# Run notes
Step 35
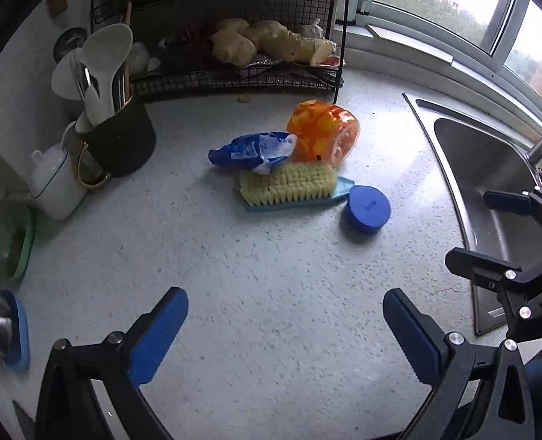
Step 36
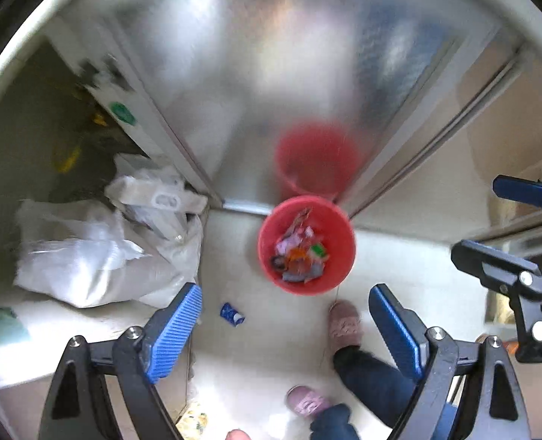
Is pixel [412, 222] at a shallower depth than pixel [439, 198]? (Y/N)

N.

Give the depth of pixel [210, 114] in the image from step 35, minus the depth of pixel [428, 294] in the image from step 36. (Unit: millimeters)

-372 mm.

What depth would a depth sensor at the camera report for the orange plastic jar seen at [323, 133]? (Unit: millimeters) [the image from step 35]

Approx. 231 mm.

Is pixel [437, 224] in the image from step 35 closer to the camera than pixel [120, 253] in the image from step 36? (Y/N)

Y.

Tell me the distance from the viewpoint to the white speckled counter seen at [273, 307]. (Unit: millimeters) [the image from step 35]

Approx. 205 mm.

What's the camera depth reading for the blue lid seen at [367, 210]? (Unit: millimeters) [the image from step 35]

Approx. 231 mm.

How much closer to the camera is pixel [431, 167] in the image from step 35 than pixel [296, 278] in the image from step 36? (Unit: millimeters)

308 mm.

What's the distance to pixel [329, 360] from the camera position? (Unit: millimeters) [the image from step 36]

Approx. 631 mm.

